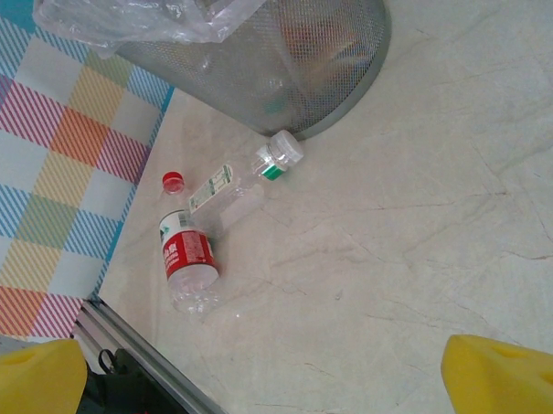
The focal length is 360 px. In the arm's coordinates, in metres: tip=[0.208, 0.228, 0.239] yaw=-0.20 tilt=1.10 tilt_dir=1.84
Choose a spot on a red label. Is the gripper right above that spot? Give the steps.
Red label: pixel (186, 249)
Spot straight below the gripper: (482, 380)
Gap right in the picture: about -0.274 m
Gap up in the picture: about 0.157 m
Picture right, in the arm's axes = (cos(yaw), sin(yaw)) = (cos(-0.20), sin(-0.20)) = (0.980, -0.199)
Picture up, in the arm's axes = (-sin(yaw), cos(yaw)) = (0.199, 0.980)
Move = gap right * picture right + gap up * picture up = -0.274 * (0.980, -0.199) + 0.157 * (0.199, 0.980) = (-0.237, 0.208) m
Goal = tip + move = (0.208, 0.228) + (-0.237, 0.208) = (-0.029, 0.436) m
Length of the move = sqrt((-0.237)^2 + 0.208^2) = 0.315 m
Lined up (within 0.02 m)? 0.315 >= 0.02, so no
